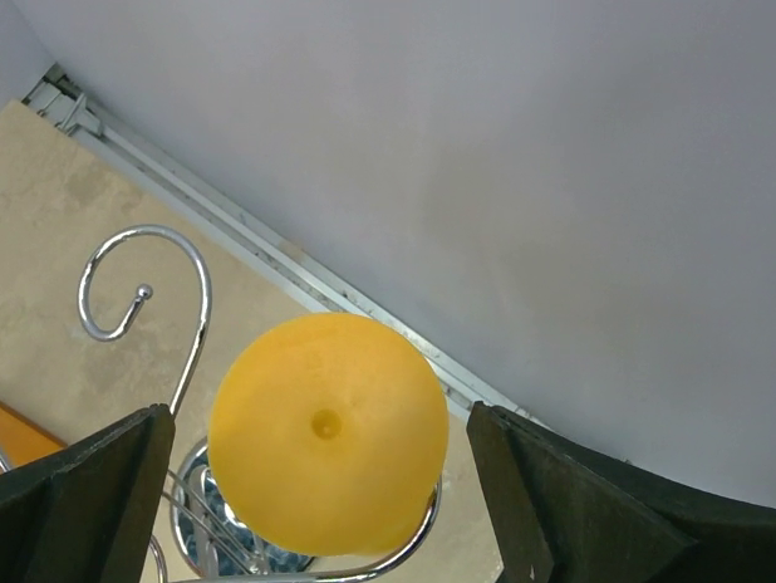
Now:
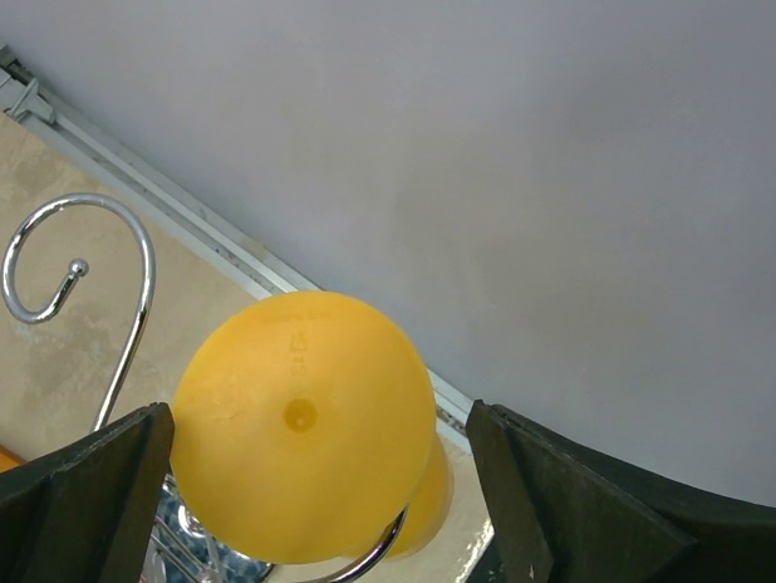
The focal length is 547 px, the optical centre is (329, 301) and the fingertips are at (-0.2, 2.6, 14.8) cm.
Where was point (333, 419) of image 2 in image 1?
[356, 428]
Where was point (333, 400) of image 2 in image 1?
[356, 411]
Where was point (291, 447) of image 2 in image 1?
[318, 453]
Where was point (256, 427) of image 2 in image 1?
[286, 434]
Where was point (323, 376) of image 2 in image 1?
[348, 389]
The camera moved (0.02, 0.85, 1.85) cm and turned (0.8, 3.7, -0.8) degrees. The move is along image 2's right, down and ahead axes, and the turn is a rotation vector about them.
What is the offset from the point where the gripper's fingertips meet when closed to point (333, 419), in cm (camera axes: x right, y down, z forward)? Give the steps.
Same point in image 1: (356, 428)
Lens distortion: small
With the camera's turn undone = (356, 428) rotated by (-0.8, -3.7, 0.8) degrees = (319, 436)
Shift in y = 436 - 419 = 17 px
Pixels from centre = 436 - 301 = 135 px
Depth = (focal length × move down - pixels from centre × move ahead) / shift = (547 × 0.85 - 135 × 1.85) / 17 = (464.95 - 249.75) / 17 = 215.2 / 17 = 12.7 cm
Right of the camera = (x - centre x) × depth / focal length = (333 - 329) × 12.7 / 547 = 0.1 cm
Down from the camera = (y - centre y) × depth / focal length = (419 - 301) × 12.7 / 547 = 2.7 cm
Offset = (right, down, depth) - fingertips = (0.1, 2.7, 12.7) - (-0.2, 2.6, 14.8) = (0.3, 0.1, -2.1) cm
Would the fingertips close on that exact spot? maybe
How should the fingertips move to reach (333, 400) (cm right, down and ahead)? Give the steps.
Same point in image 1: (356, 411)
Lens distortion: small
With the camera's turn undone = (356, 411) rotated by (-0.8, -3.7, 0.8) degrees = (319, 419)
Shift in y = 419 - 400 = 19 px
Pixels from centre = 419 - 301 = 118 px
Depth = (focal length × move down - pixels from centre × move ahead) / shift = (547 × 0.85 - 118 × 1.85) / 19 = (464.95 - 218.3) / 19 = 246.65 / 19 = 13.0 cm
Right of the camera = (x - centre x) × depth / focal length = (333 - 329) × 13.0 / 547 = 0.1 cm
Down from the camera = (y - centre y) × depth / focal length = (400 - 301) × 13.0 / 547 = 2.4 cm
Offset = (right, down, depth) - fingertips = (0.1, 2.4, 13.0) - (-0.2, 2.6, 14.8) = (0.3, -0.2, -1.8) cm
Would the fingertips close on that exact spot? maybe
